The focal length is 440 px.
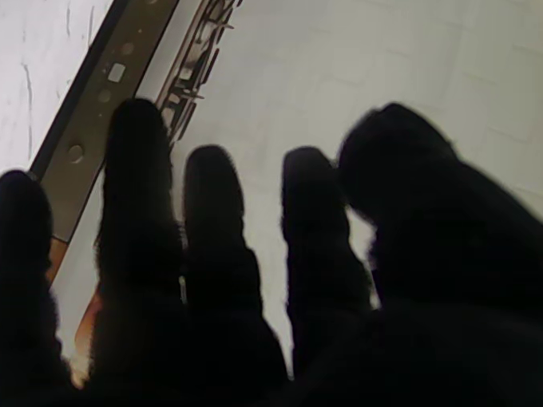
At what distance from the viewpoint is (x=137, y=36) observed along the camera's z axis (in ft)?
1.79

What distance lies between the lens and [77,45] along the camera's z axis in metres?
0.43

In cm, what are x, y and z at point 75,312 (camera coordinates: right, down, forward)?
(-25.0, 14.1, 52.5)

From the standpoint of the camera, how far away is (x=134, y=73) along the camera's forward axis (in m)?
0.54

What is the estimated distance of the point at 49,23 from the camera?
14.66 inches

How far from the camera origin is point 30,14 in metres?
0.34

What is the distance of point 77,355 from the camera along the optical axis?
0.52 meters

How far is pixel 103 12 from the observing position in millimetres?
439

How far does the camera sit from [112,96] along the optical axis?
543 millimetres

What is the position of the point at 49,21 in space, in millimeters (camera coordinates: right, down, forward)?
(-210, -174, 371)

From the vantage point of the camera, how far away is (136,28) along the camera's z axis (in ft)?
1.80

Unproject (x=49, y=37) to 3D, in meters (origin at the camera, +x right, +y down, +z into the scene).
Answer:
(-0.214, -0.163, 0.381)
